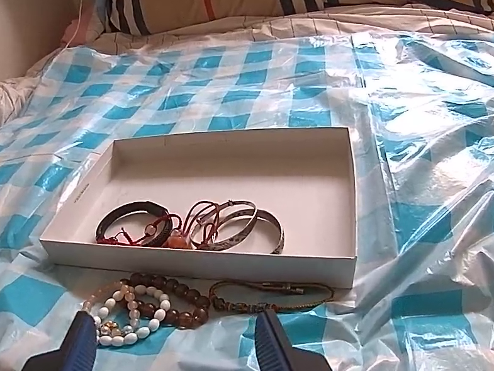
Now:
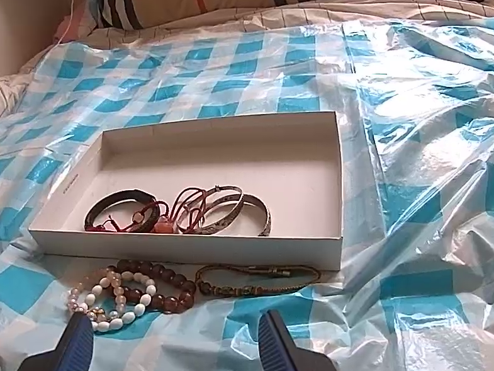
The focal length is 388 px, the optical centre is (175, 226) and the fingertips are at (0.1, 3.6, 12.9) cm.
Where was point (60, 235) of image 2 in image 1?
[71, 247]
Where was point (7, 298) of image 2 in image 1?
[18, 310]
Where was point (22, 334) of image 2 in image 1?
[34, 346]
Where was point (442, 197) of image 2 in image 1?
[452, 217]
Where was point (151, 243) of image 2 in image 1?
[165, 257]
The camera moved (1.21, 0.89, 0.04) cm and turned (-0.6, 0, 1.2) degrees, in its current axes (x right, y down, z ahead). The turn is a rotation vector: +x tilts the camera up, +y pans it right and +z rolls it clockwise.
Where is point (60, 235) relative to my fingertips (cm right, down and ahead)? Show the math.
Match in image 1: (71, 247)
Lens distortion: too large to triangulate
Depth by eye: about 35.2 cm
Right of the camera: about -10.8 cm
Down from the camera: about 0.8 cm
Offset = (right, down, depth) - fingertips = (-10.8, 0.8, 35.2) - (0.1, 3.6, 12.9) = (-10.9, -2.8, 22.3) cm
Between the fingers? no
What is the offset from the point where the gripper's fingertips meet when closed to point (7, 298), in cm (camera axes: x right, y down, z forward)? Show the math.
Match in image 1: (18, 310)
Lens distortion: too large to triangulate
Depth by eye: about 30.6 cm
Right of the camera: about -14.4 cm
Down from the camera: about 6.2 cm
Offset = (right, down, depth) - fingertips = (-14.4, 6.2, 30.6) - (0.1, 3.6, 12.9) = (-14.5, 2.6, 17.7) cm
Between the fingers? no
